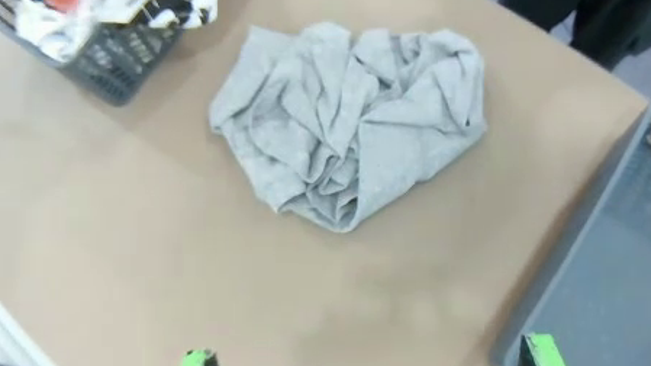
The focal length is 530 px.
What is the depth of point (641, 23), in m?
0.738
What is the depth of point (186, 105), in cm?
52.1
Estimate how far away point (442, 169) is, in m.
0.506
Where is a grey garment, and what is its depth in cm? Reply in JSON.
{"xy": [335, 121], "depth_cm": 47.1}
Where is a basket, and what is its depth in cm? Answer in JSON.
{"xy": [119, 55], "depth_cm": 46.1}
